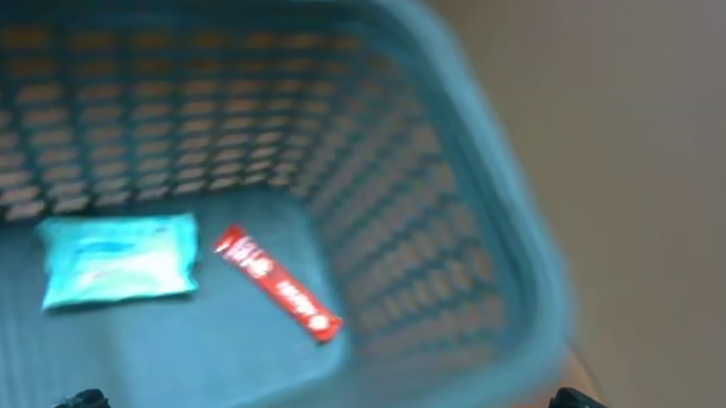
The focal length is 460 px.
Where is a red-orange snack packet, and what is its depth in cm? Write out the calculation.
Pixel: (237, 246)
Edge pixels: (223, 234), (335, 333)
Size in pixels = sqrt((335 - 223)^2 + (333 - 234)^2) = 149 px
True size ≈ 15.9 cm
Depth = focal length * true size / size in pixels = 460 * 15.9 / 149 = 49.1 cm
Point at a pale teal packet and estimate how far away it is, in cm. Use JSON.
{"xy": [118, 258], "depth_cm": 41.3}
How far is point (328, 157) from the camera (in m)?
0.469
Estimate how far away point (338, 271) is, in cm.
49.6
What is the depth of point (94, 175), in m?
0.383
